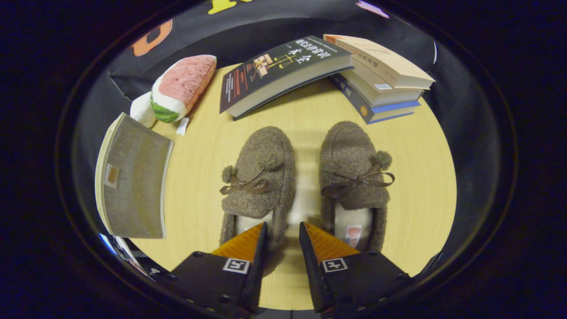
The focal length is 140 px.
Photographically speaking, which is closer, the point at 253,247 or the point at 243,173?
the point at 253,247

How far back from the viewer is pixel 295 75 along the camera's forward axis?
0.19 m

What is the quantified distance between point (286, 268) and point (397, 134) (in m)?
0.34

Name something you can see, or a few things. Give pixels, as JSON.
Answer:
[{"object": "storage box", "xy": [132, 177]}]

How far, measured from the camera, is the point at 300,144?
234 millimetres

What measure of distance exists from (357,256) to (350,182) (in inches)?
3.16

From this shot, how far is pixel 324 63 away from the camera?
6.78 inches

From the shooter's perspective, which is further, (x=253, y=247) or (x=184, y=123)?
(x=184, y=123)

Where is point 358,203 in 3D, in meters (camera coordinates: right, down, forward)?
(0.063, 0.042, 0.112)

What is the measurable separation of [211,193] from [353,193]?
0.21 metres

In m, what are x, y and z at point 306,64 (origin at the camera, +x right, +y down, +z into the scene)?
(0.031, -0.183, 0.178)

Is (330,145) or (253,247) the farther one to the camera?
(330,145)

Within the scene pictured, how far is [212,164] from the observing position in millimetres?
235

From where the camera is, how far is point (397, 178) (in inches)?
7.67

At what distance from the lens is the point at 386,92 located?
16.5 cm

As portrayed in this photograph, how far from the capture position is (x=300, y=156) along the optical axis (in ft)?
0.74

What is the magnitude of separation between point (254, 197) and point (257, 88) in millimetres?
201

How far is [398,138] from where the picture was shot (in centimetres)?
22.2
